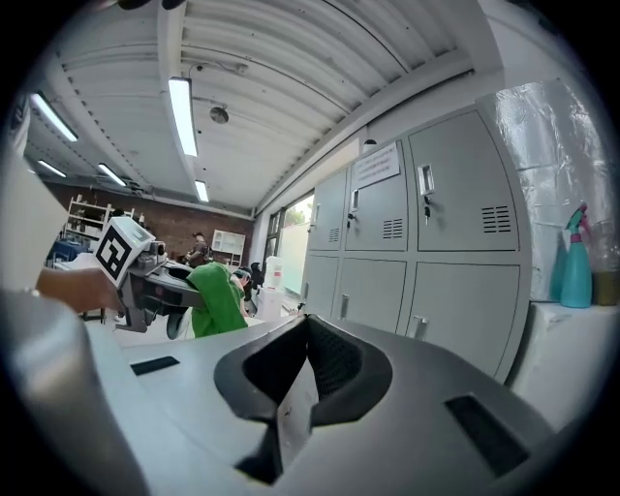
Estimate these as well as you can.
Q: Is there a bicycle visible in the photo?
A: No, there is no bicycle visible in the photo.
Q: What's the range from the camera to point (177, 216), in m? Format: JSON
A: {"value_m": 3.596}
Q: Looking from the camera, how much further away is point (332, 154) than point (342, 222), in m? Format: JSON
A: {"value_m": 0.968}
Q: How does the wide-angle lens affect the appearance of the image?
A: The lens makes straight lines appear curved and leaves the corners of the image dark.
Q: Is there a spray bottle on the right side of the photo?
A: Yes, a spray bottle stands on the right side of the photo.
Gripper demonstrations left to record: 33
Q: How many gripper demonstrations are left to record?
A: There are 33 gripper demonstrations left to record.
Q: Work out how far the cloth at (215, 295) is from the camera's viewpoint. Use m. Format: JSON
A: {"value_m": 0.176}
